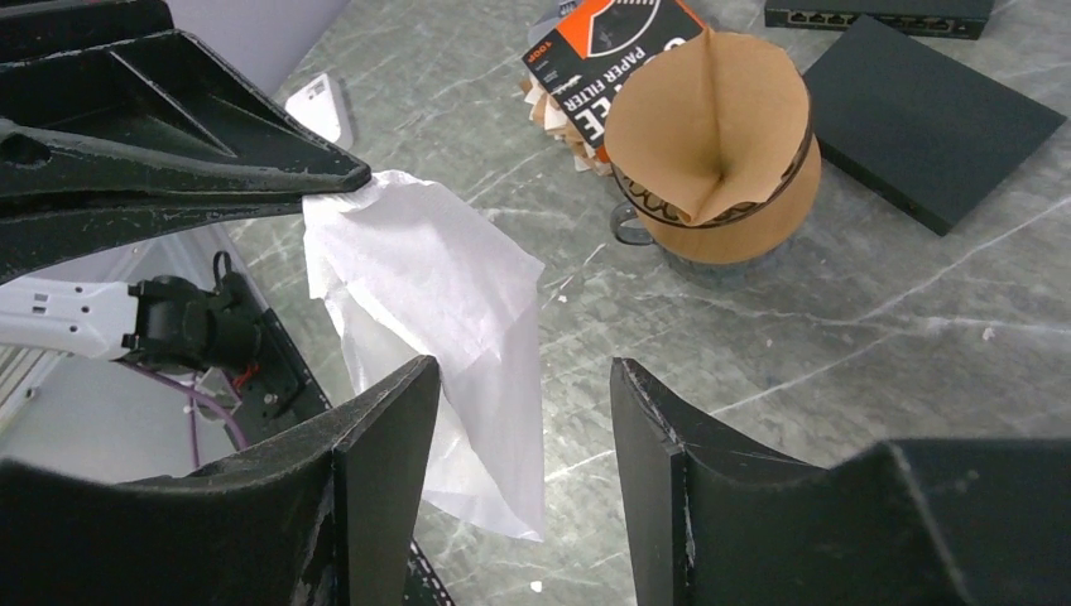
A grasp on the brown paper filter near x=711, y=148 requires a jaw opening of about 10.1 cm.
